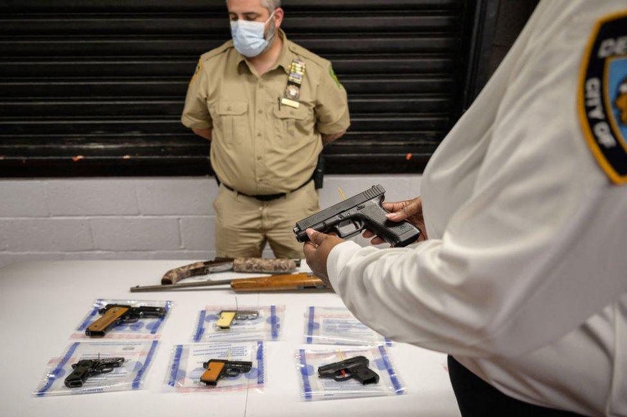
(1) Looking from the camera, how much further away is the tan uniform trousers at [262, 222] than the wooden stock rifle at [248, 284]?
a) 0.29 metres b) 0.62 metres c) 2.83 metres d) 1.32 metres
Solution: b
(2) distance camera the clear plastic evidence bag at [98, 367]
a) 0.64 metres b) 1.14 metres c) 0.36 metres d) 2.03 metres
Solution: b
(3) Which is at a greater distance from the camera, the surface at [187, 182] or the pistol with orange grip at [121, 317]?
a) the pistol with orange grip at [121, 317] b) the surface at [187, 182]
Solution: b
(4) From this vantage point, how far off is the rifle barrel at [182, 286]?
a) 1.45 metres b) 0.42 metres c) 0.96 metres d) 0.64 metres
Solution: a
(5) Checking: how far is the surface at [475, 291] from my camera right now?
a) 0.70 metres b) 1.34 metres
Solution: a
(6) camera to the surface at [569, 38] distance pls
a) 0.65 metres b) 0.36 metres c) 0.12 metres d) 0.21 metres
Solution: a
